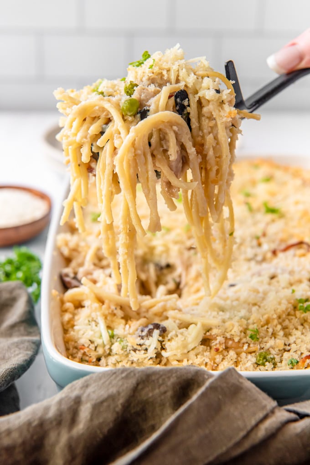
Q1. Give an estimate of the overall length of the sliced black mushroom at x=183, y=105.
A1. The real-world length of the sliced black mushroom at x=183, y=105 comes to approximately 2.7 centimetres.

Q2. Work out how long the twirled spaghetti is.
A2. Judging from the image, the twirled spaghetti is about 16.5 centimetres long.

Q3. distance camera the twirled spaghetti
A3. The distance between the camera and the twirled spaghetti comes out to 52.1 centimetres.

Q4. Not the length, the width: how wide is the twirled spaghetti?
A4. Side to side, the width of the twirled spaghetti is about 10.8 centimetres.

